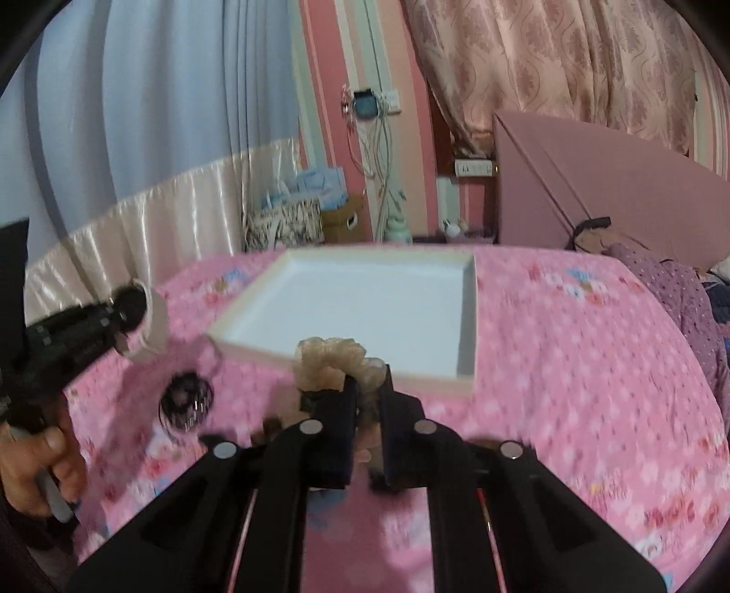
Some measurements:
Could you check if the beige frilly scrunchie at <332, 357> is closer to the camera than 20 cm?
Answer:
yes
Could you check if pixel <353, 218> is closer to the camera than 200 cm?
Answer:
yes
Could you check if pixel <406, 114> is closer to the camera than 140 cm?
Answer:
yes
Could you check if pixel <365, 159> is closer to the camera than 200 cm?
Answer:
yes
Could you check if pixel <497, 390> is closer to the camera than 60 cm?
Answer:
yes
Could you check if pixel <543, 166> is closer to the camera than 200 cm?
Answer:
yes
